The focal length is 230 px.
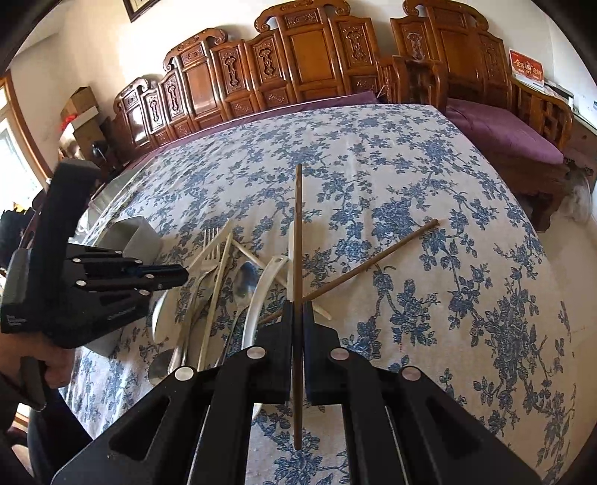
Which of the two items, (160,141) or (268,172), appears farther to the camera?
(160,141)

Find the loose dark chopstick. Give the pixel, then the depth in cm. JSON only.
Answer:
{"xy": [376, 260], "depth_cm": 20.0}

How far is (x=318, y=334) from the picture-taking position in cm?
9.3

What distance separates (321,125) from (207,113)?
1.122m

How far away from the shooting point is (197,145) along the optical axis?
23.80 inches

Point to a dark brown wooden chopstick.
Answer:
(297, 231)

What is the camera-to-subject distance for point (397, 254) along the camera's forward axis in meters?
0.203

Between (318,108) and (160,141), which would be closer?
(318,108)

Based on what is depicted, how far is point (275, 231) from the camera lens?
0.262 m

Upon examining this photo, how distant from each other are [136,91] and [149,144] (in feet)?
1.581

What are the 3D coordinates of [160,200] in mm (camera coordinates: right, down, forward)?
(-286, -108, 412)

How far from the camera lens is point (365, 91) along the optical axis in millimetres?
917

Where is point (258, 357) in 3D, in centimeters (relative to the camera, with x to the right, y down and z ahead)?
(-1.4, 3.8, 7.5)

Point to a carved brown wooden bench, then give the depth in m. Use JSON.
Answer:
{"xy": [299, 71], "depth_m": 0.932}

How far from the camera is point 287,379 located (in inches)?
2.73

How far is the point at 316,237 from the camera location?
0.241 m

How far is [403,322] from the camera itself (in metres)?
0.161

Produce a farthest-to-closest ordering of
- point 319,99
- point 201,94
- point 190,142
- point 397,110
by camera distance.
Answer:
point 201,94 → point 319,99 → point 190,142 → point 397,110

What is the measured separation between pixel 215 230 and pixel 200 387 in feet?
0.829
